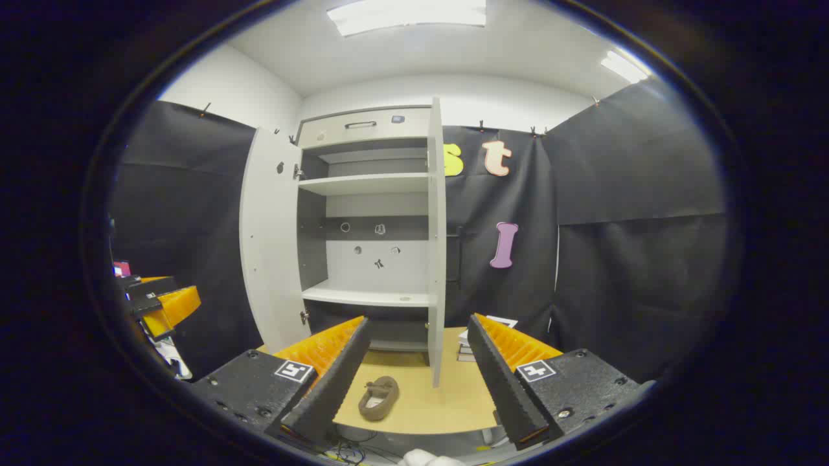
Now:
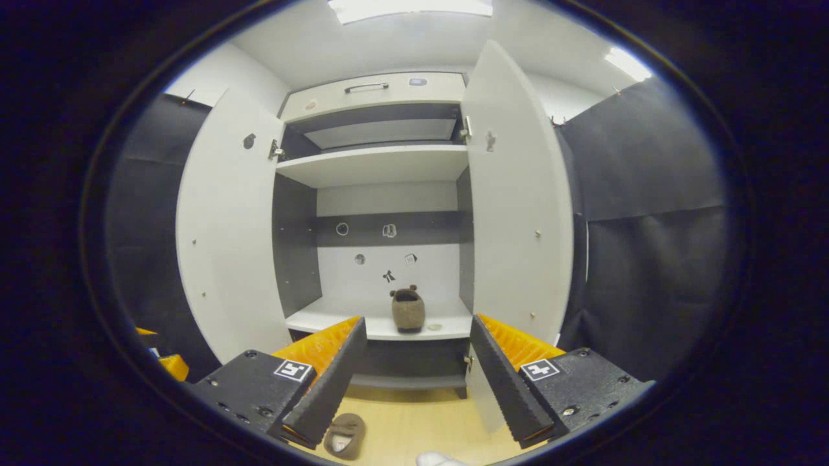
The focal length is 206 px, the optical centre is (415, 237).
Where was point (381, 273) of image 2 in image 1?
[373, 261]
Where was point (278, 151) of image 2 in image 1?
[299, 172]
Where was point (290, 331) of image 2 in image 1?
[304, 301]
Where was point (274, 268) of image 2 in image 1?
[297, 254]
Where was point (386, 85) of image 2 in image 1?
[374, 123]
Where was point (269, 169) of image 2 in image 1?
[293, 186]
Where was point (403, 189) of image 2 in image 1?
[391, 199]
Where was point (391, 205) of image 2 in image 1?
[381, 210]
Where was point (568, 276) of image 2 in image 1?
[444, 259]
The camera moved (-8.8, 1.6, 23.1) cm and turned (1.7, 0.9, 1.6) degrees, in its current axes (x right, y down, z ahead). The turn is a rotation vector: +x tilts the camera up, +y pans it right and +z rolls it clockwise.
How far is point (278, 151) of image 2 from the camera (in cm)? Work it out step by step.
In image 1: (299, 172)
Lens distortion: too large to triangulate
Estimated depth ≈ 39.9 cm
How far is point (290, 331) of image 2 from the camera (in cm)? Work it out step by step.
In image 1: (304, 301)
Lens distortion: too large to triangulate
Estimated depth ≈ 41.5 cm
